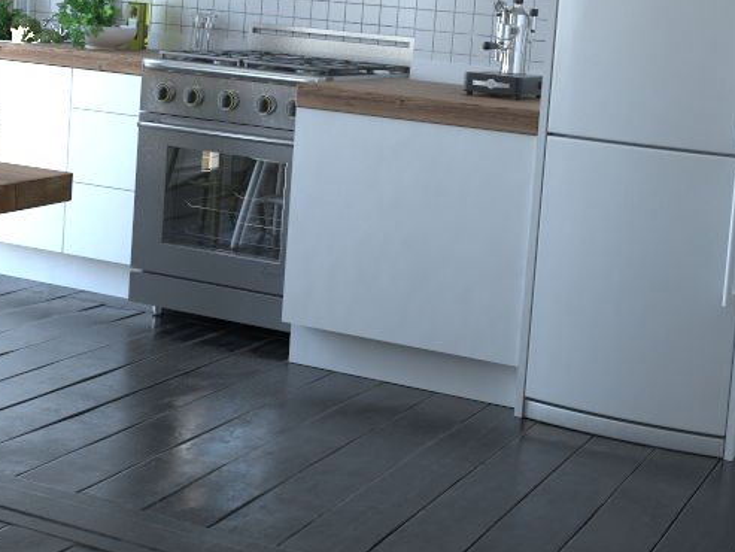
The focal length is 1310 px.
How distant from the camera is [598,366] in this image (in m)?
3.63

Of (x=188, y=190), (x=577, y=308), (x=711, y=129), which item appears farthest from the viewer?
(x=188, y=190)

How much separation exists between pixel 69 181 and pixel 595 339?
4.92 feet

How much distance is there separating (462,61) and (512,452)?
1.52 m

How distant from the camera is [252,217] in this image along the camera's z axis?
14.2ft

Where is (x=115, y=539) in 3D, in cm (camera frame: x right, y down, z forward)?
(-51, 53, 285)

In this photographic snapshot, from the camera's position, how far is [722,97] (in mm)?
3364

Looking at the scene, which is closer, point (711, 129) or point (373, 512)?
point (373, 512)

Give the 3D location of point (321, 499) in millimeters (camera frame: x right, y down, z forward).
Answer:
(-102, 506, 3126)

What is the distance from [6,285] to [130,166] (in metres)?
0.68

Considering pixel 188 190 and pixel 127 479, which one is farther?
pixel 188 190

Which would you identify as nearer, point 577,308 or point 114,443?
point 114,443

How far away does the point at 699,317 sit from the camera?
3.49m

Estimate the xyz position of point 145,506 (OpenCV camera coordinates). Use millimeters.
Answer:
(-484, 499, 3032)

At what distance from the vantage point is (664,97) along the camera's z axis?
11.2 feet

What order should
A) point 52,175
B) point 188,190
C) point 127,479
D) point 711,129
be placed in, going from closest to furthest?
1. point 52,175
2. point 127,479
3. point 711,129
4. point 188,190

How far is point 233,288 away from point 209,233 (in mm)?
199

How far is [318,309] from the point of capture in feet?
13.3

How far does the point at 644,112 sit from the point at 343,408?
1.18m

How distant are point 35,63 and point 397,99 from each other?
175cm

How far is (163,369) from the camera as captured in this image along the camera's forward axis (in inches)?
160

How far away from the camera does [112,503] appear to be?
9.96ft

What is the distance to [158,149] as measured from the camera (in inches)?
175
